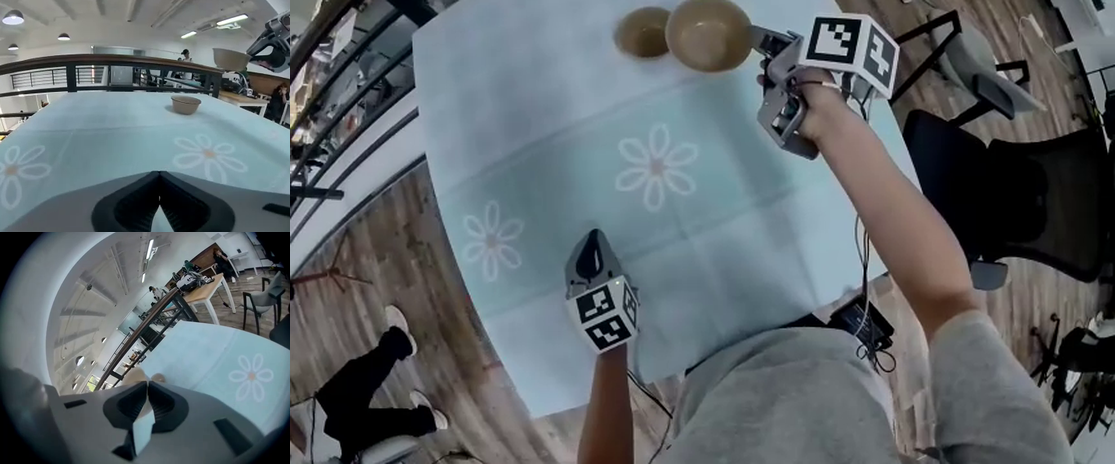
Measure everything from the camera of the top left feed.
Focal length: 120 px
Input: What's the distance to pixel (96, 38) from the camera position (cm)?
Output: I'd say 486.5 cm.
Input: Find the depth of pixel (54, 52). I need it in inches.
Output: The depth is 184.4 in.
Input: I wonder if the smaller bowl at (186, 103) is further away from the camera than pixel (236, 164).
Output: Yes
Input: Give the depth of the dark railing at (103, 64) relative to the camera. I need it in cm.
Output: Approximately 76.5 cm.
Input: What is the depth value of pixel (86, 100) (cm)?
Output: It's roughly 52.0 cm from the lens.
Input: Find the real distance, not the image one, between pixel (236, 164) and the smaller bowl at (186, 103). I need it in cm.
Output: approx 25.1 cm
